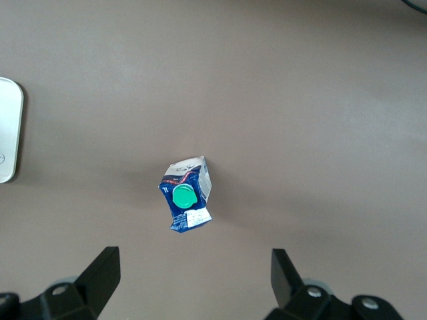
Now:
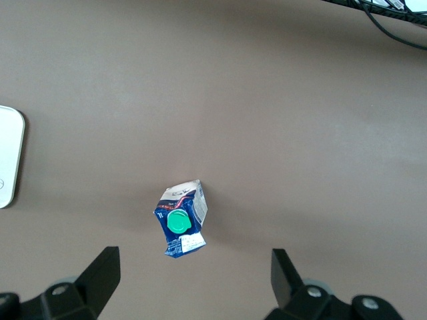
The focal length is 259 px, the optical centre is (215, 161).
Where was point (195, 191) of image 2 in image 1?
[200, 167]
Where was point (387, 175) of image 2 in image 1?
[395, 153]
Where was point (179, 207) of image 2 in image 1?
[184, 181]
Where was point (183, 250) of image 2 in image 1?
[189, 225]
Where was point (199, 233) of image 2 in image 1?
[204, 208]
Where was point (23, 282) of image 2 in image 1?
[29, 255]
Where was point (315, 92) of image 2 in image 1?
[326, 66]
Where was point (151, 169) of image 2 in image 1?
[154, 144]
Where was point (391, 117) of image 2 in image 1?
[404, 93]
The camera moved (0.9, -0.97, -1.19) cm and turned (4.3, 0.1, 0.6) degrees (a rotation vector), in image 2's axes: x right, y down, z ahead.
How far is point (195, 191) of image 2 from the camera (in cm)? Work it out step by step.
Same point in image 1: (200, 167)
Lens distortion: small
Without the rotation = (200, 167) rotated by (-4.3, -0.1, -0.6) degrees = (200, 187)
Shift in x = 200 - 195 = 5 px, too small to triangulate
Depth by eye ~ 45.7 cm
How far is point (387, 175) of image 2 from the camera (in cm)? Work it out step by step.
Same point in image 1: (395, 153)
Lens distortion: small
Without the rotation = (395, 153) rotated by (-4.3, -0.1, -0.6) degrees = (394, 171)
Shift in x = 394 - 387 = 7 px, too small to triangulate
Depth by eye ~ 56.1 cm
